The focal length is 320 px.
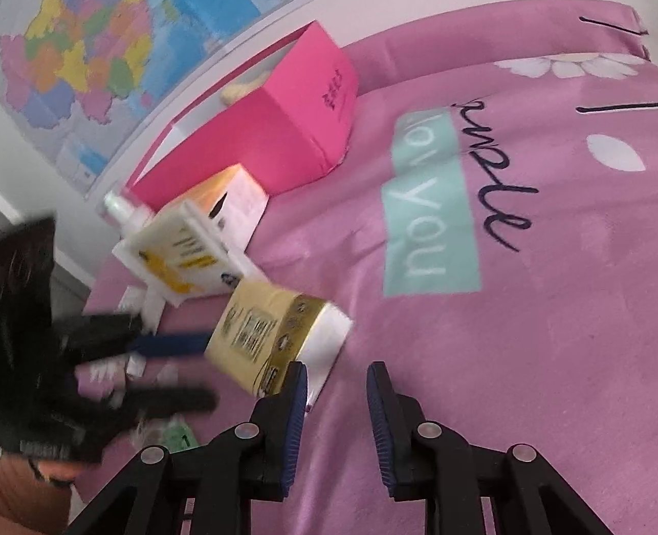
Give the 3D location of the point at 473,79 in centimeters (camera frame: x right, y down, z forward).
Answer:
(13.0, -17.6, 23.0)

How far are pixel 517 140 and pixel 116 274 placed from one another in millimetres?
579

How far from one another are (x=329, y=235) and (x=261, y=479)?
154mm

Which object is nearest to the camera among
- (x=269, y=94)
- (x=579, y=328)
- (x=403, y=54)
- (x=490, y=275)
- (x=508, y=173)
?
(x=579, y=328)

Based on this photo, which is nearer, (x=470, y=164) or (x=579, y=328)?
(x=579, y=328)

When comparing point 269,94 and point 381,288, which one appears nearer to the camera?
point 381,288

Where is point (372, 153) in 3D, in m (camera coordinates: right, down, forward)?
(0.034, -0.089, 0.234)

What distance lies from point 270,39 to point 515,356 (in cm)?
44.0

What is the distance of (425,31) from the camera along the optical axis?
0.891ft

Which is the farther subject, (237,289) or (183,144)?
(183,144)

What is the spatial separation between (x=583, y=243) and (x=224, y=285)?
0.220 m

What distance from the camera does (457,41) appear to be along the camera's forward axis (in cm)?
26.5

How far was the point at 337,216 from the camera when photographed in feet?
0.655

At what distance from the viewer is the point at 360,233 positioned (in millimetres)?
184

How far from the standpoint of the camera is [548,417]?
0.082 meters

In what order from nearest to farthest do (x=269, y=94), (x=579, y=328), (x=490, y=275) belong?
(x=579, y=328)
(x=490, y=275)
(x=269, y=94)

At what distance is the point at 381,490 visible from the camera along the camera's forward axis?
0.324 feet

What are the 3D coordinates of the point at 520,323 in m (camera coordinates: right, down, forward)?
(0.077, 0.022, 0.109)

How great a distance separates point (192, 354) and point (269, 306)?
0.213ft

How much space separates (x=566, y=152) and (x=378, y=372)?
171 millimetres

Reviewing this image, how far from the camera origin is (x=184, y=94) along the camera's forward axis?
0.428 metres

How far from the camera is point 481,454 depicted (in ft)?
0.207

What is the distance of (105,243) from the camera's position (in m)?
0.962
